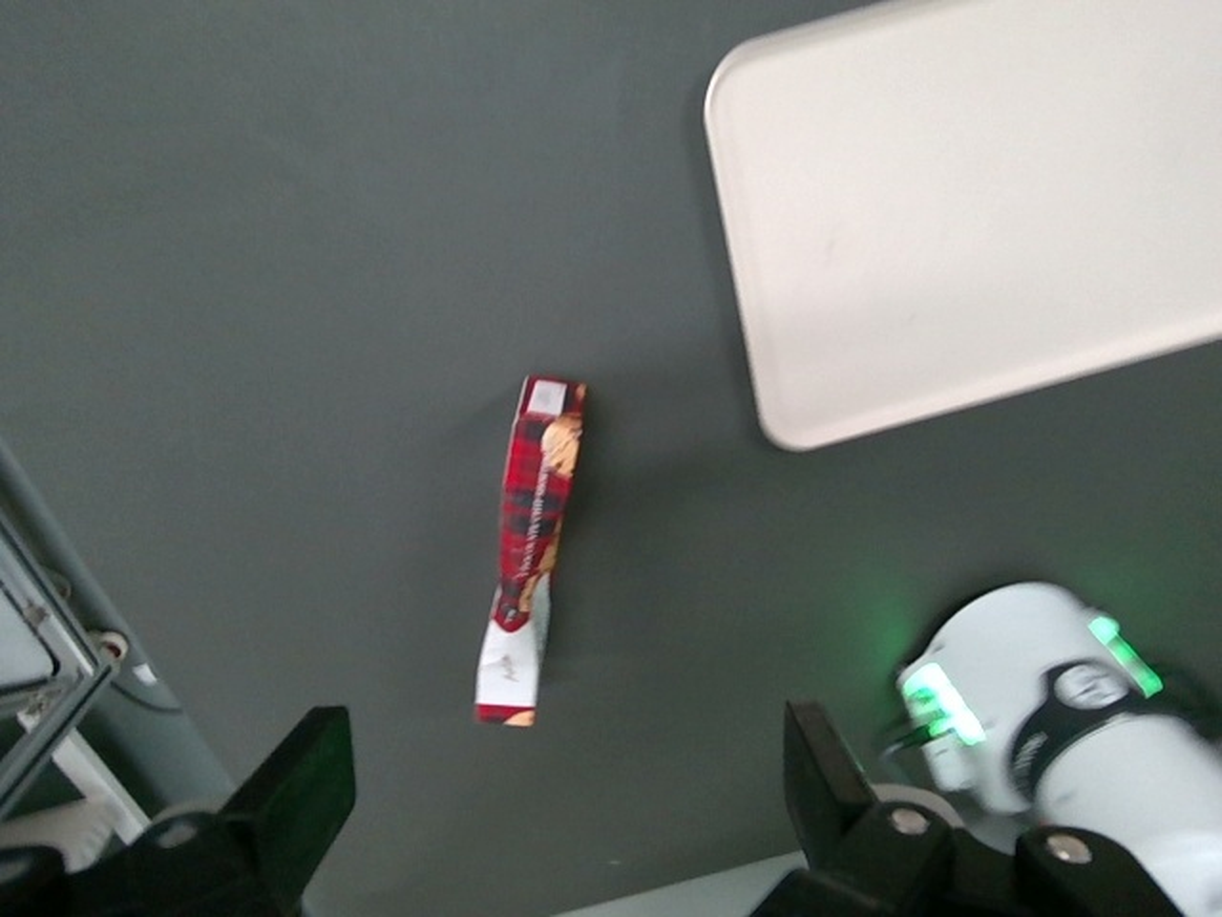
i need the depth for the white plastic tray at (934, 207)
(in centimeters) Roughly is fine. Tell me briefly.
It's 49 cm away.

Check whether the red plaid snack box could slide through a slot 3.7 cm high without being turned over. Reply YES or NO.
NO.

